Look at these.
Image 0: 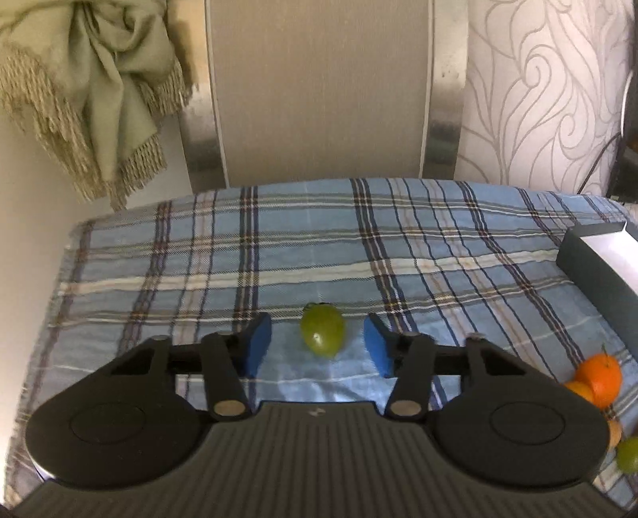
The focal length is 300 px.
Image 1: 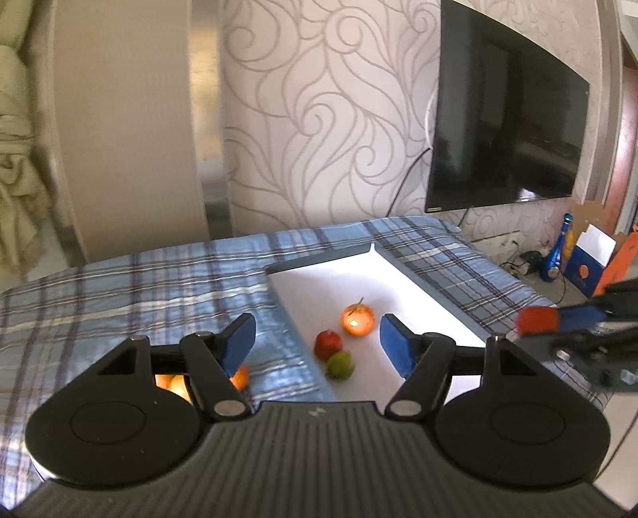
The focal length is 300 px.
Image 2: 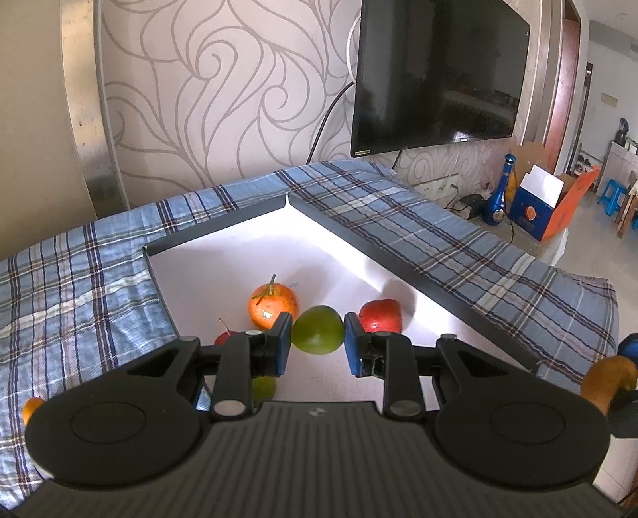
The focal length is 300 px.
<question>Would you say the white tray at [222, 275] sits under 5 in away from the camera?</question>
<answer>no</answer>
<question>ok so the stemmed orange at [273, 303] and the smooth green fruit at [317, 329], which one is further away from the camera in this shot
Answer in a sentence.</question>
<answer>Comparing how far the stemmed orange at [273, 303] and the smooth green fruit at [317, 329] are from the camera, the farther is the stemmed orange.</answer>
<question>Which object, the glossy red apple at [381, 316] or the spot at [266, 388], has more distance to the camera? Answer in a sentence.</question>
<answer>In this photo, of the glossy red apple at [381, 316] and the spot at [266, 388], the more distant one is the glossy red apple at [381, 316].</answer>
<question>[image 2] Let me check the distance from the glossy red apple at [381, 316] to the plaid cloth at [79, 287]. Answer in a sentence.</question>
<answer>The real-world distance between the glossy red apple at [381, 316] and the plaid cloth at [79, 287] is approximately 12.2 in.</answer>
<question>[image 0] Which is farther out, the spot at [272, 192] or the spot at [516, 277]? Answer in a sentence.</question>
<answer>Of the spot at [272, 192] and the spot at [516, 277], the camera is farther from the spot at [272, 192].</answer>
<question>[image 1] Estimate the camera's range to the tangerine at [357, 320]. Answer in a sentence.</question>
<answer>The camera is separated from the tangerine at [357, 320] by 12.4 in.</answer>
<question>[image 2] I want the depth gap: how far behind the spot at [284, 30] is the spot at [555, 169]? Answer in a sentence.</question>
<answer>Along the optical axis, the spot at [555, 169] is offset behind the spot at [284, 30] by 63.8 in.</answer>
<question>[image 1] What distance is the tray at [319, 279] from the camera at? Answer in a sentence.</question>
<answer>Relative to the camera, the tray at [319, 279] sits at a depth of 16.2 in.</answer>
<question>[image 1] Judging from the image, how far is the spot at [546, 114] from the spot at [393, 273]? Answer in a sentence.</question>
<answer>distance from the spot at [546, 114] to the spot at [393, 273] is roughly 33.0 in</answer>
